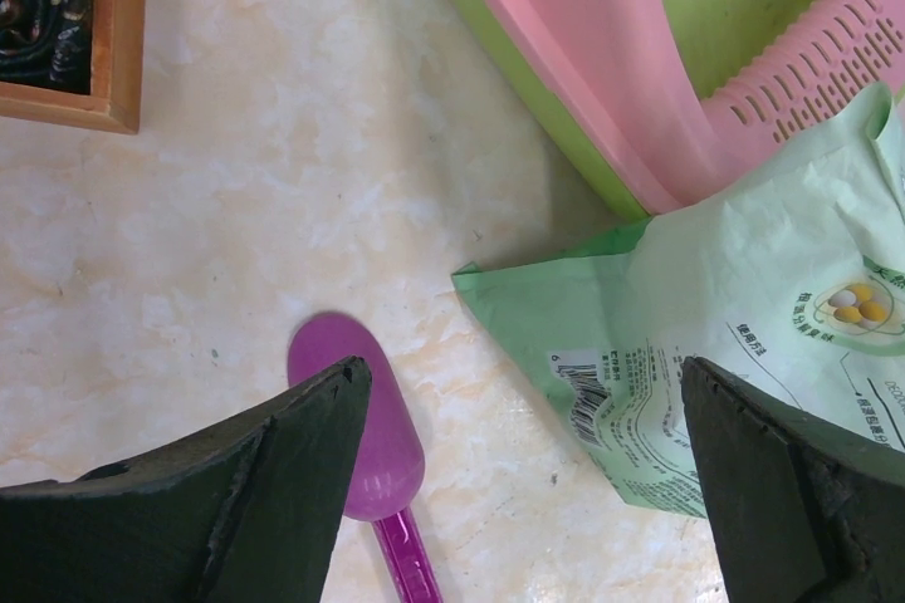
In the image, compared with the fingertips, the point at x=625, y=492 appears lower.
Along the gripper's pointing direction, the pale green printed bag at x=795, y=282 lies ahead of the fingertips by 5.0 centimeters.
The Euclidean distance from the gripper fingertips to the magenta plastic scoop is 18.5 centimeters.
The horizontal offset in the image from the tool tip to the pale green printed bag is 9.8 centimeters right.
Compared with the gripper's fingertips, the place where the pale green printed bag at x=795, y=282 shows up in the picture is higher.
